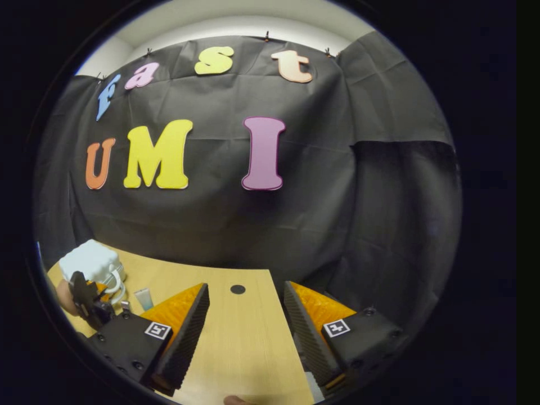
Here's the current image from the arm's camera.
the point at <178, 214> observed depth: 63 cm.
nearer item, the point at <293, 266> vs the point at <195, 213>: The point at <195, 213>.
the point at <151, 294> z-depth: 42 cm.
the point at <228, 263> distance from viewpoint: 72 cm.
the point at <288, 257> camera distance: 76 cm.
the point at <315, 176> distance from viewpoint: 73 cm.
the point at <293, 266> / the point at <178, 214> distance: 57 cm.
